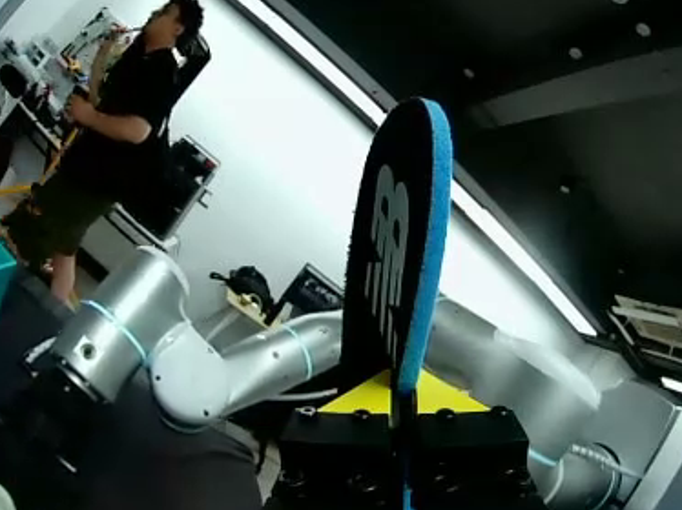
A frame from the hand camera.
Input: Which one is more distant from the lens: point column 575, row 31 or point column 644, row 208?
Output: Point column 644, row 208.
Input: what depth is point column 662, row 46 at
Output: 1.12 meters.
Input: I want the one farther from the camera, point column 292, row 232 or point column 165, row 228.
Output: Point column 292, row 232.
